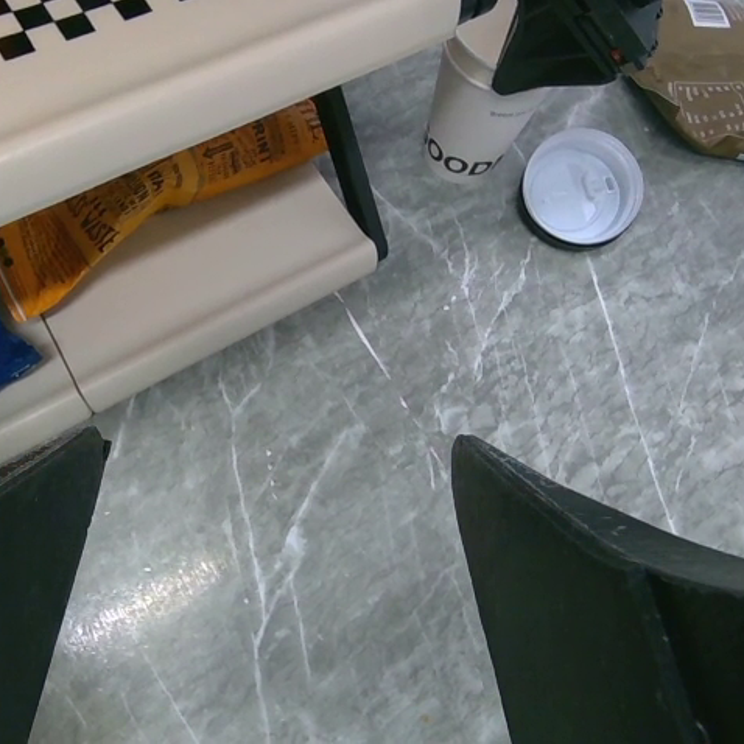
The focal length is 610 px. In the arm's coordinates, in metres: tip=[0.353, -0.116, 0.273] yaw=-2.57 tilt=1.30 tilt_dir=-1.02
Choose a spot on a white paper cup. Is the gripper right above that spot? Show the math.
White paper cup: at (475, 125)
Going straight down, the gripper lands at: (267, 569)
Gap right in the picture ≈ 0.139 m
Gap up in the picture ≈ 0.299 m
Picture right, in the arm's axes = (cos(yaw), sin(yaw)) = (cos(-2.57), sin(-2.57)) = (-0.841, -0.541)
Picture up, in the arm's axes = (-sin(yaw), cos(yaw)) = (0.541, -0.841)
Move = gap right × picture right + gap up × picture up = 0.139 × (-0.841, -0.541) + 0.299 × (0.541, -0.841) = (0.045, -0.327) m
New position = tip + move = (0.353, -0.116) + (0.045, -0.327) = (0.398, -0.443) m
Length of the move = √(0.045² + (-0.327)²) = 0.330 m
Lined up (within 0.02 m)? 0.330 ≥ 0.02, so no
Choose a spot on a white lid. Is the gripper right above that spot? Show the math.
White lid: at (582, 184)
Going straight down, the gripper lands at: (267, 569)
Gap right in the picture ≈ 0.241 m
Gap up in the picture ≈ 0.294 m
Picture right, in the arm's axes = (cos(yaw), sin(yaw)) = (cos(-2.57), sin(-2.57)) = (-0.841, -0.541)
Picture up, in the arm's axes = (-sin(yaw), cos(yaw)) = (0.541, -0.841)
Move = gap right × picture right + gap up × picture up = 0.241 × (-0.841, -0.541) + 0.294 × (0.541, -0.841) = (-0.044, -0.378) m
New position = tip + move = (0.353, -0.116) + (-0.044, -0.378) = (0.309, -0.494) m
Length of the move = √((-0.044)² + (-0.378)²) = 0.381 m
Lined up (within 0.02 m)? 0.381 ≥ 0.02, so no
